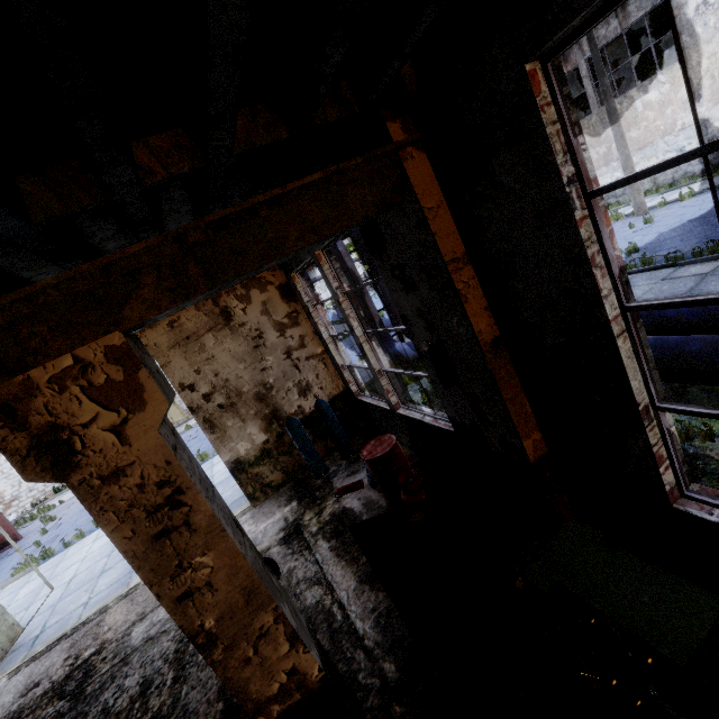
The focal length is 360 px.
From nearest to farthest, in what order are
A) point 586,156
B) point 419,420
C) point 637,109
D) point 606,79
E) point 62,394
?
point 62,394, point 586,156, point 419,420, point 606,79, point 637,109

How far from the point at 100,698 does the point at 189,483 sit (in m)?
5.44

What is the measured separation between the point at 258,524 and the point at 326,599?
3064mm

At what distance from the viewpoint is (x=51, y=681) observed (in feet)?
19.4

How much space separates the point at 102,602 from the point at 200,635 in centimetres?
762

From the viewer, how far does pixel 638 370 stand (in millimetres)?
2488

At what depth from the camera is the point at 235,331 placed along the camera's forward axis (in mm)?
7820

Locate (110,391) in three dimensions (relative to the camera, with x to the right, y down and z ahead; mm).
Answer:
(-1499, 193, 2166)

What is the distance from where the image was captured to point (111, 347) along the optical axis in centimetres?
216

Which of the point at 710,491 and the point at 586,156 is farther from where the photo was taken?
the point at 710,491

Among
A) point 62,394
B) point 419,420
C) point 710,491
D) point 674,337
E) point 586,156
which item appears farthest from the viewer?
point 419,420

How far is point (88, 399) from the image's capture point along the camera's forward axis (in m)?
2.12

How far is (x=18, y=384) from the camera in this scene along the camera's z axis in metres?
2.00

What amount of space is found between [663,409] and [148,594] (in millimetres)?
8642

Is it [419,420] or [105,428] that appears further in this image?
[419,420]

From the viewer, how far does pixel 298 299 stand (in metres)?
8.30

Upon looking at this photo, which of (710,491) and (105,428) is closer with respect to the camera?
(105,428)

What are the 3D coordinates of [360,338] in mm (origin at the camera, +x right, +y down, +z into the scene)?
(10, -367, 6352)

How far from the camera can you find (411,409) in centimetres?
631

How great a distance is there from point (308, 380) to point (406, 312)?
4.49m

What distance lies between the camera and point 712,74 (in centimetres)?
1575

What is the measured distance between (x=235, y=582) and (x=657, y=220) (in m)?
19.0

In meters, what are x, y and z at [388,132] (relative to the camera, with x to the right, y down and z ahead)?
(0.22, -1.78, 2.81)
